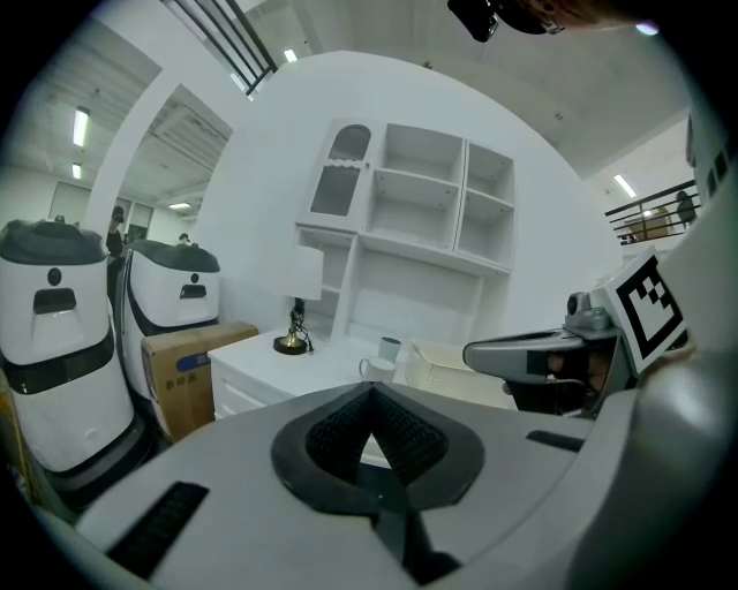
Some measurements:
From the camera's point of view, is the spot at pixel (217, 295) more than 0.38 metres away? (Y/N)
Y
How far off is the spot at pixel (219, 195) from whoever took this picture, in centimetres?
110.0 centimetres
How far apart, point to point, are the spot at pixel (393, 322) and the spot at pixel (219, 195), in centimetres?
176.3 centimetres
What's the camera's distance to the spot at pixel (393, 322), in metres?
0.954 metres
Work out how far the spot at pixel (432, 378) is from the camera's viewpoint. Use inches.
16.7 inches
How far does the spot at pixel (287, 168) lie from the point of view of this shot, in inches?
39.3 inches
